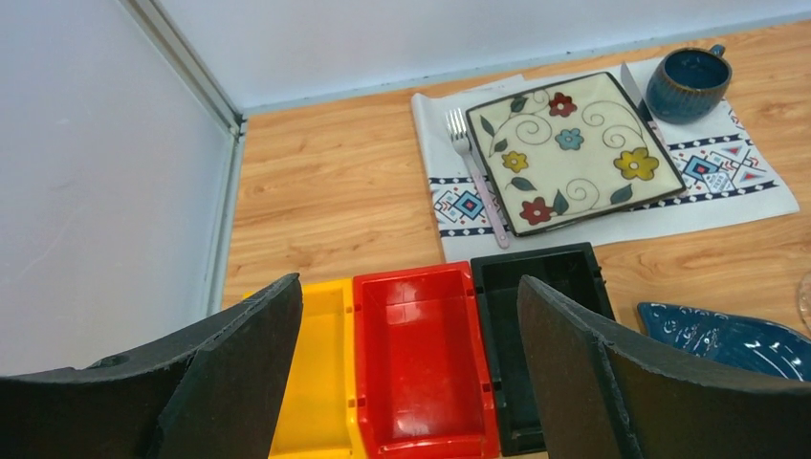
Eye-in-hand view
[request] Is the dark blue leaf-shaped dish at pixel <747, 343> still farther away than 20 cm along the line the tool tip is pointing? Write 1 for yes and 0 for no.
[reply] 0
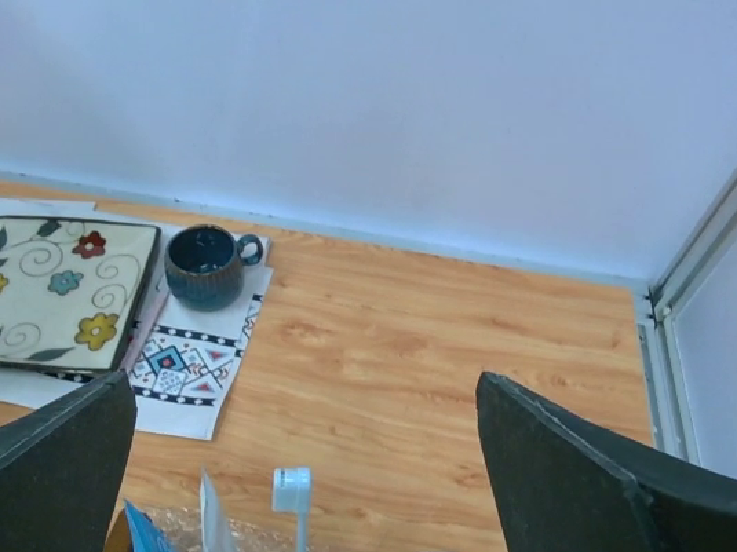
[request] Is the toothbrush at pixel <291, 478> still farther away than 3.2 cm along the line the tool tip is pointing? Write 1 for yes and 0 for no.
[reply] 1
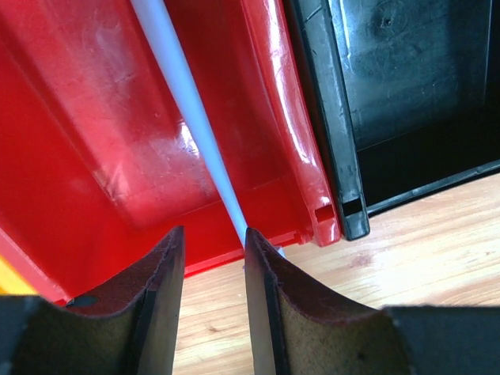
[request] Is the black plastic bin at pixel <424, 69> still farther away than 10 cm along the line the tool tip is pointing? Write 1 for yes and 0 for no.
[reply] 0
